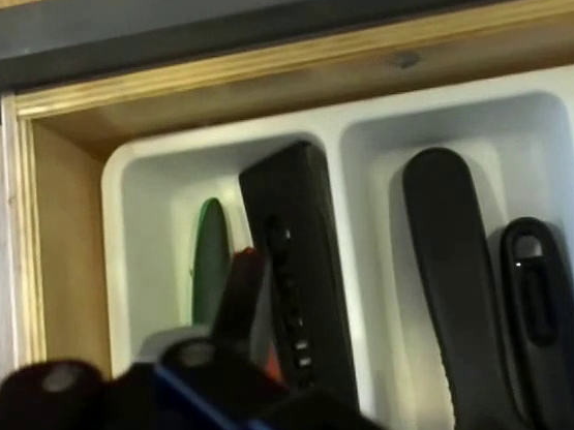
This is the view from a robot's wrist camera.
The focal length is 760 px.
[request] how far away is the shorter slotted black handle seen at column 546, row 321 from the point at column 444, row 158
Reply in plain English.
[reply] The segment joining the point at column 444, row 158 and the shorter slotted black handle seen at column 546, row 321 has a length of 7.8 centimetres.
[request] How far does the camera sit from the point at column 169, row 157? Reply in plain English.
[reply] Along the camera's viewing axis, the point at column 169, row 157 is 32.3 centimetres out.
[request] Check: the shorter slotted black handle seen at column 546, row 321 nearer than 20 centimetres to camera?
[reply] no
